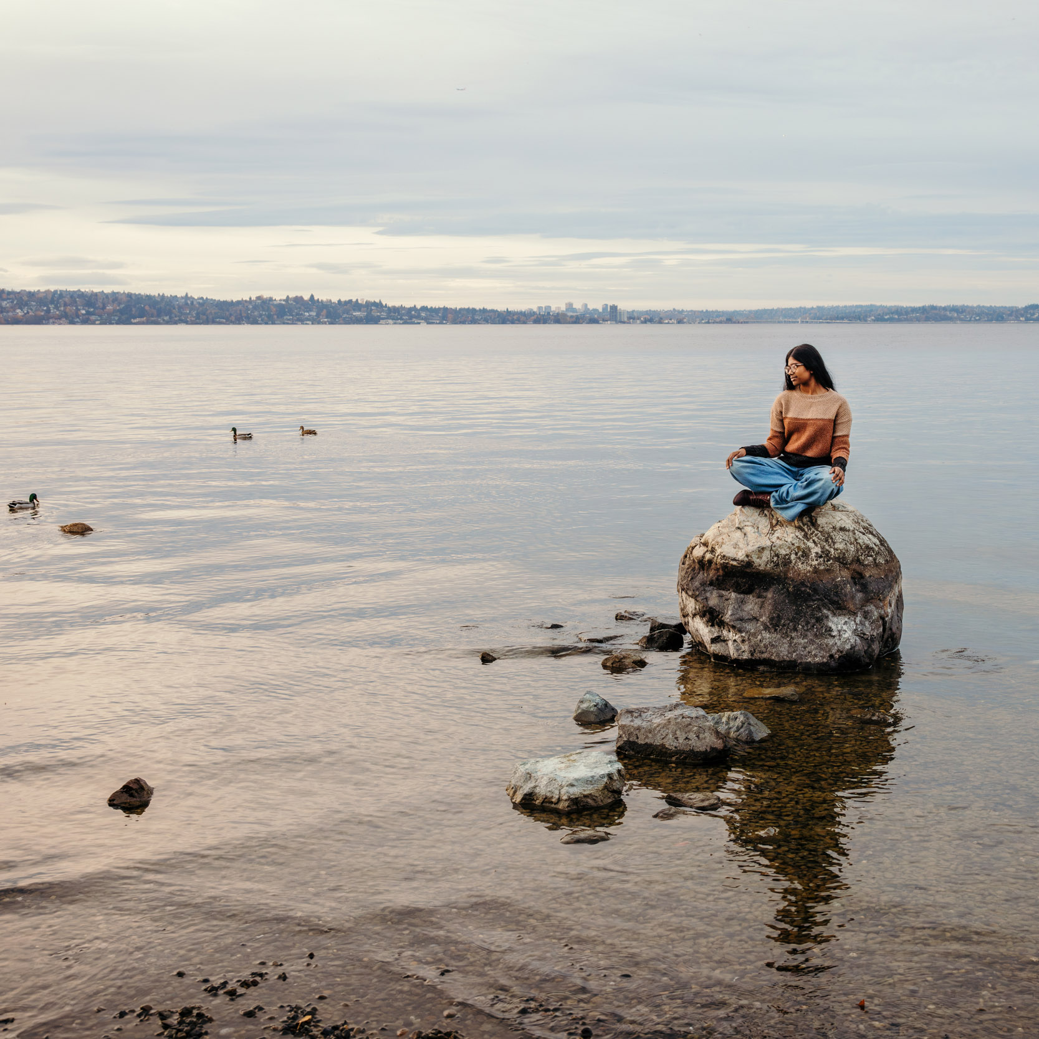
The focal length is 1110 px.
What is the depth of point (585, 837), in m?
8.516
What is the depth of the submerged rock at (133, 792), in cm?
908.6
